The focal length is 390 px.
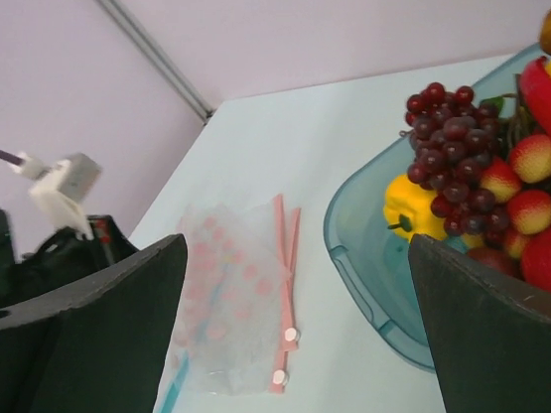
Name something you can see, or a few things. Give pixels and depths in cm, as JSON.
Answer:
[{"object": "fruit", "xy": [451, 138], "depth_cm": 34.1}]

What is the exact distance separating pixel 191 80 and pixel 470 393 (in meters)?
0.980

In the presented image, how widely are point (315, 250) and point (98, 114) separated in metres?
0.575

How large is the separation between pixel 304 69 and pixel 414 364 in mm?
595

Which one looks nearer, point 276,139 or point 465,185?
point 465,185

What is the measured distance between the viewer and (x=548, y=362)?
0.206 ft

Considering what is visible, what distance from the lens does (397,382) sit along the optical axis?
36.9cm

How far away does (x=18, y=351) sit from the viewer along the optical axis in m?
0.067

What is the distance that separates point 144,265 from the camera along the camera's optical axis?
112 millimetres

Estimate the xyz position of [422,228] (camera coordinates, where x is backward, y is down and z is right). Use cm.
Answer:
(-40.6, 2.2, 15.8)

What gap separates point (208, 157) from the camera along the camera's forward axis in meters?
0.878

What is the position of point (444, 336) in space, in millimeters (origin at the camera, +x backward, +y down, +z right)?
(-111, 39, 50)

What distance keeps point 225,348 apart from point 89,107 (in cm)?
59.3

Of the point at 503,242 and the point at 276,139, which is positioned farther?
the point at 276,139

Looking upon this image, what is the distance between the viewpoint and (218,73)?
2.892ft

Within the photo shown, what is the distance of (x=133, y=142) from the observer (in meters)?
0.879

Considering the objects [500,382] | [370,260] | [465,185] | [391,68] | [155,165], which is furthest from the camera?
[155,165]

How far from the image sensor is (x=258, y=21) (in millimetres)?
696
